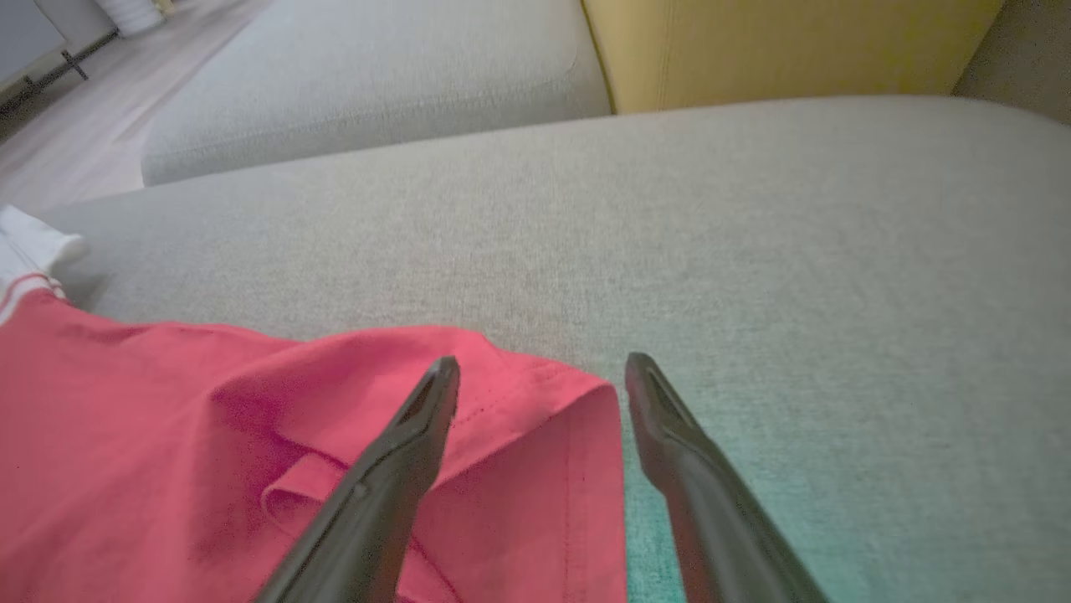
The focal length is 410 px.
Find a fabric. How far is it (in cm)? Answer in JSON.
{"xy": [344, 76], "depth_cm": 43.3}
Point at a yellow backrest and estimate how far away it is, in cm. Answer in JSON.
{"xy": [693, 53], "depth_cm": 34.0}
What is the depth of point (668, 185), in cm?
21.5
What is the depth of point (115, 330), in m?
0.180
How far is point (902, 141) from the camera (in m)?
0.228
